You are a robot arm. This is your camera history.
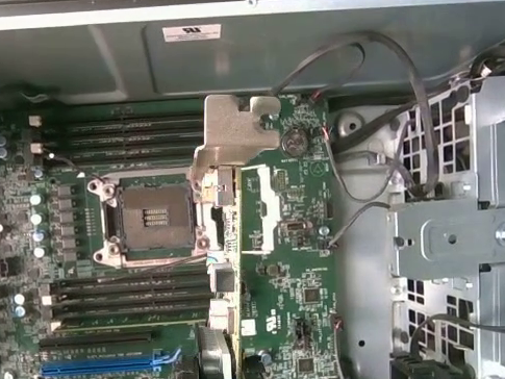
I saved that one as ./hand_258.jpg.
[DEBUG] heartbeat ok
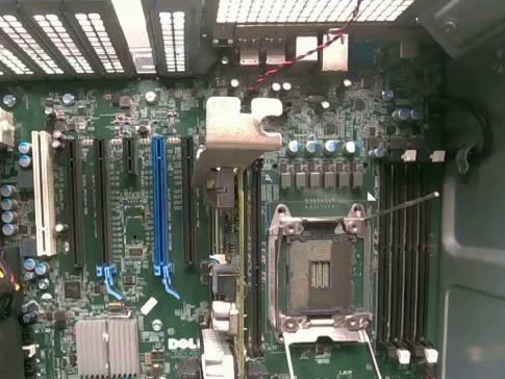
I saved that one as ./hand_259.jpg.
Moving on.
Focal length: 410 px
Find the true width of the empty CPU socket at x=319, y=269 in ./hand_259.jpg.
5.0 centimeters
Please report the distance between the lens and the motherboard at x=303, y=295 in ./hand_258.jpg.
33.5 centimeters
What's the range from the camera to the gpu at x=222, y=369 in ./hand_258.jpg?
13.7 centimeters
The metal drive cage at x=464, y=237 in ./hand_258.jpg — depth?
25.5 centimeters
